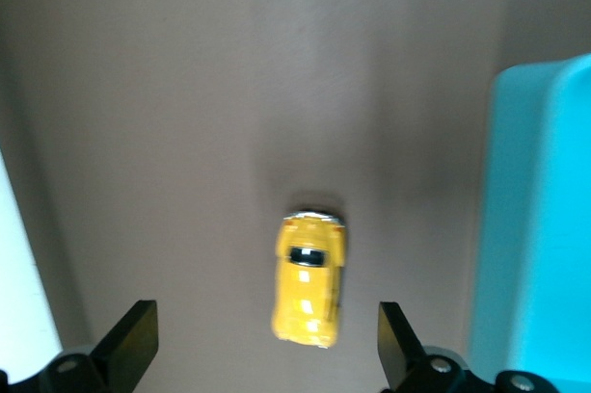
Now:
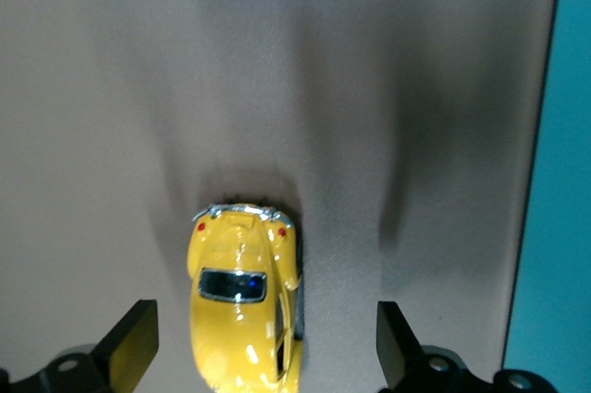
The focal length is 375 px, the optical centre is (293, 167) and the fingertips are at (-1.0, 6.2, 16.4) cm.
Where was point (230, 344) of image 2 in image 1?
[304, 291]
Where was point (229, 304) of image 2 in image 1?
[305, 267]
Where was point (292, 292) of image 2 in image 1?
[340, 268]
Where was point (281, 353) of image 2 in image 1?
[331, 304]
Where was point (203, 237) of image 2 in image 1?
[292, 229]
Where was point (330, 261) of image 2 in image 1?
[362, 253]
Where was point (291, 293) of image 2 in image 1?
[339, 268]
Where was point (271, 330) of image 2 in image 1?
[328, 286]
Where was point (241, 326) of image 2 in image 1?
[311, 280]
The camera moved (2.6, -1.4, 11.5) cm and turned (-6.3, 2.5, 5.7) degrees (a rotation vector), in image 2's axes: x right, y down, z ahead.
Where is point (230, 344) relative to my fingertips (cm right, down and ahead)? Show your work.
Match in image 1: (304, 291)
Lens distortion: small
Corrected for the turn = (304, 291) rotated by (6.3, -2.5, -5.7) degrees = (297, 246)
Parallax in y = 246 - 344 = -98 px
Pixels from centre = 246 - 167 = 79 px
Depth = (focal length * move down - pixels from centre * move ahead) / parallax = (375 * (-1.4) - 79 * 11.5) / (-98) = (-525 - 908.5) / (-98) = -1433.5 / (-98) = 14.6 cm
Right of the camera = (x - centre x) * depth / focal length = (230 - 293) * 14.6 / 375 = -2.5 cm
Down from the camera = (y - centre y) * depth / focal length = (344 - 167) * 14.6 / 375 = 6.9 cm
From the fingertips = (right, down, depth) - fingertips = (-2.5, 6.9, 14.6) - (-1.0, 6.2, 16.4) = (-1.5, 0.7, -1.8) cm
Between the fingers? yes
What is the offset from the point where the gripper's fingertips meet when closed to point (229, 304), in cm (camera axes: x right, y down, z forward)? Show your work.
Match in image 1: (305, 267)
Lens distortion: small
Corrected for the turn = (305, 267) rotated by (6.3, -2.5, -5.7) degrees = (296, 223)
Parallax in y = 223 - 304 = -81 px
Pixels from centre = 223 - 167 = 56 px
Depth = (focal length * move down - pixels from centre * move ahead) / parallax = (375 * (-1.4) - 56 * 11.5) / (-81) = (-525 - 644) / (-81) = -1169 / (-81) = 14.4 cm
Right of the camera = (x - centre x) * depth / focal length = (229 - 293) * 14.4 / 375 = -2.5 cm
Down from the camera = (y - centre y) * depth / focal length = (304 - 167) * 14.4 / 375 = 5.3 cm
From the fingertips = (right, down, depth) - fingertips = (-2.5, 5.3, 14.4) - (-1.0, 6.2, 16.4) = (-1.5, -0.9, -2.0) cm
Between the fingers? maybe
